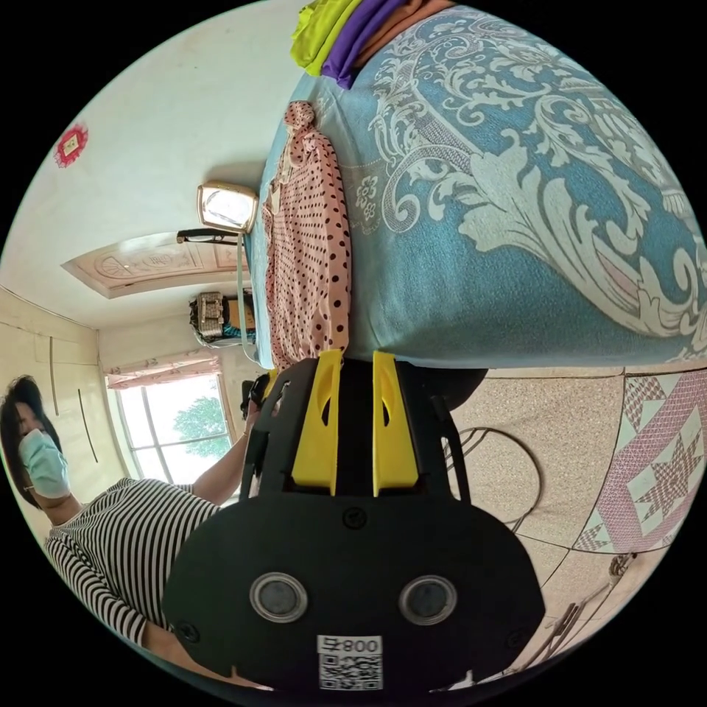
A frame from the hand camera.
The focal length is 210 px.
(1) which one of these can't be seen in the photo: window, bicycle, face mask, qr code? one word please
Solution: bicycle
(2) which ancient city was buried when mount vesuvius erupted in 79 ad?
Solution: pompeii (herculaneum was buried too)
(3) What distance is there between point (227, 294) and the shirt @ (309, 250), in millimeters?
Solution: about 3287 millimetres
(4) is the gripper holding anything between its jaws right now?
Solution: no, the gap between the jaws looks empty.
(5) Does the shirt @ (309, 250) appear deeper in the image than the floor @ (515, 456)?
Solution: no
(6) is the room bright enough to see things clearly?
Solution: yes, the room is bright, with daylight coming in through the window.
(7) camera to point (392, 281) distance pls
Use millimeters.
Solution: about 192 millimetres
